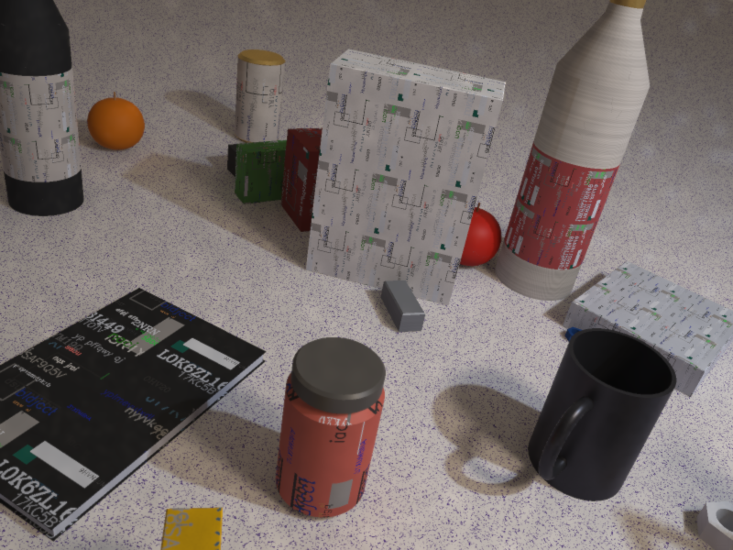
### Say which is more distant from the camera: the can near (258, 95) or the box near (658, 320).
can

### What's the camera's distance to the block near (402, 306), in centimeters? A rough figure will do. Digits only.
61

### Estimate, in the real 3D scene, the distance from the box near (658, 320) to point (622, 427). (Unit: centimeters) A rough figure will do. Digits only.
24

### Please compute the straight-line distance between the bottle near (575, 155) and the can near (258, 95). (Unit: centimeters) A rough figure will do. Digits only.
48

### Which has the larger depth value, point (190, 245) or point (600, 482)?
point (190, 245)

